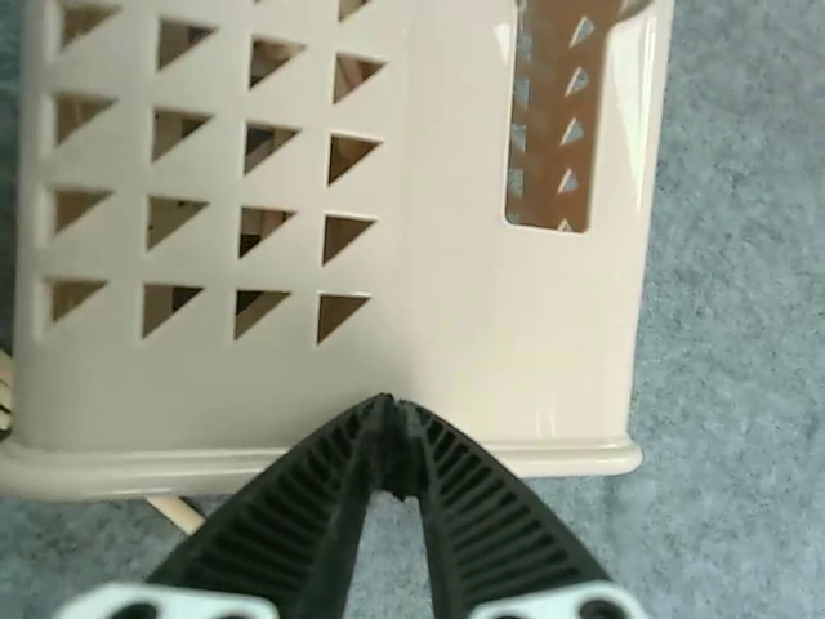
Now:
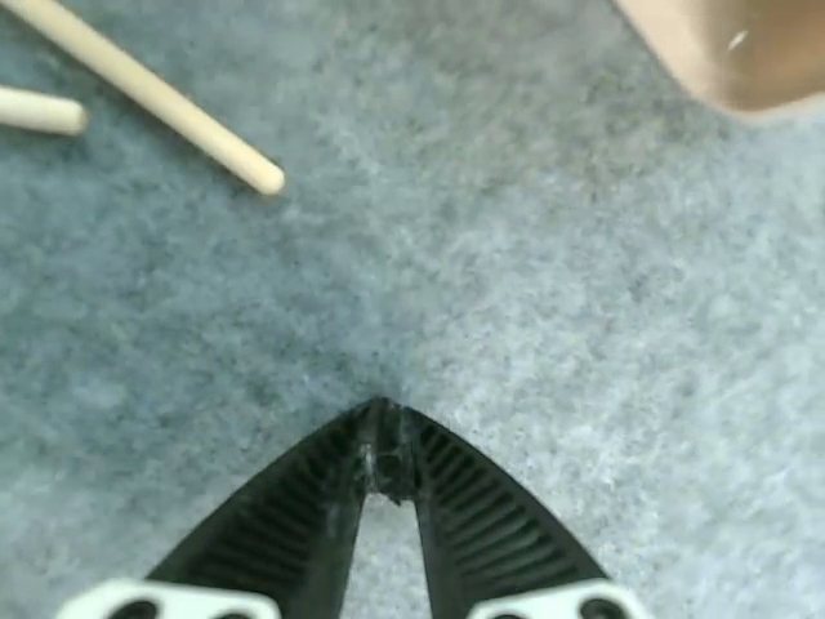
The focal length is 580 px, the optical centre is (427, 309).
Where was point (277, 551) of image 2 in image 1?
on the gripper
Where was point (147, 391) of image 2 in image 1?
[141, 558]
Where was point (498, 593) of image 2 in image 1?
on the gripper
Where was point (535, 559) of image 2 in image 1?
on the gripper
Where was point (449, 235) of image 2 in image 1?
hidden
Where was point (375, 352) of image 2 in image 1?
hidden
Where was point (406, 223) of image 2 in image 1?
hidden
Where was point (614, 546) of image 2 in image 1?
out of view
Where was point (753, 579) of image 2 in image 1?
out of view
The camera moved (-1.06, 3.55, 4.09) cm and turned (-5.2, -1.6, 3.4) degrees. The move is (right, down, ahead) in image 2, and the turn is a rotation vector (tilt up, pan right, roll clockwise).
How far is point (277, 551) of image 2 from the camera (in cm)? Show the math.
Same point in image 1: it moves with the camera, so can't triangulate
Estimated depth ≈ 8.5 cm
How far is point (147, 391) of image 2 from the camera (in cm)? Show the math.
Same point in image 1: (141, 558)
Lens distortion: small
Without the rotation = (141, 558) rotated by (5.2, 1.6, -3.4) degrees = (183, 510)
Parallax in y = 510 - 391 = 119 px
Pixels from centre = 510 - 309 = 201 px
Depth = (focal length * move down - pixels from centre * move ahead) / parallax = (580 * 3.55 - 201 * 4.09) / 119 = (2059 - 822.09) / 119 = 1236.91 / 119 = 10.4 cm
